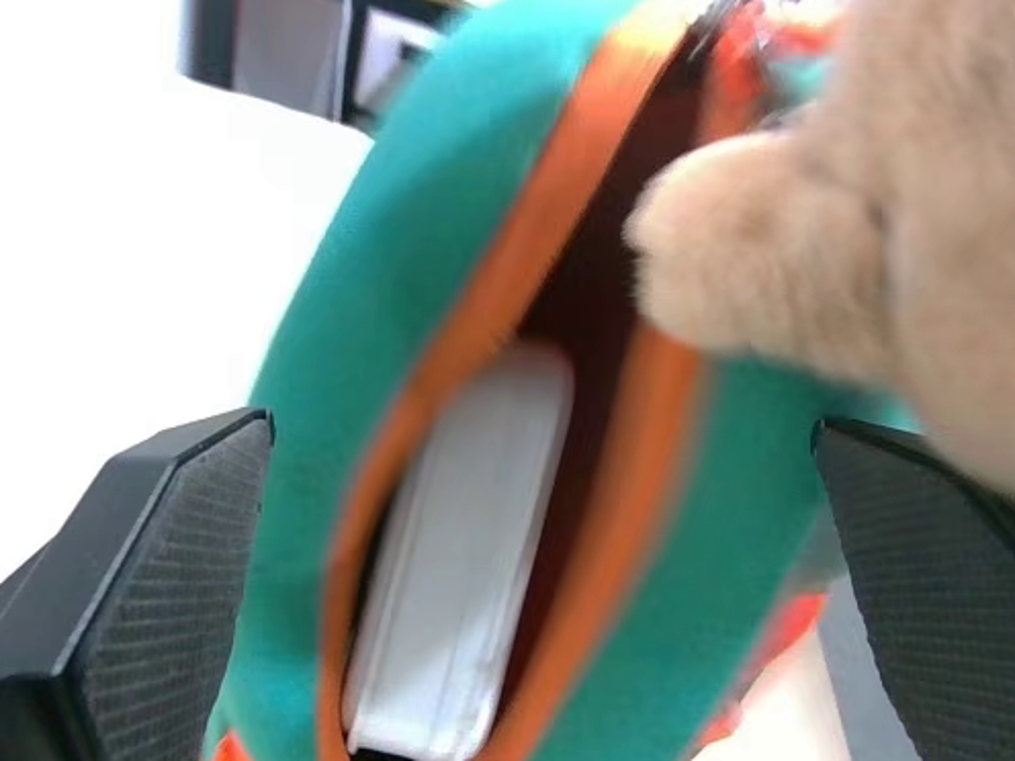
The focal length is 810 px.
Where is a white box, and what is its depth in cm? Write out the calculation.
Position in the image: (467, 569)
Edge pixels: (380, 533), (529, 571)
Size in the image = sqrt((529 - 380)^2 + (571 - 533)^2) = 154 px
Actual size: about 2.4 cm
Distance from the camera = focal length * actual size / size in the image = 810 * 2.4 / 154 = 12.6 cm
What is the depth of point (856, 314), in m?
0.079
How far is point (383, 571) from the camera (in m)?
0.126
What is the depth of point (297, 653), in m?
0.126
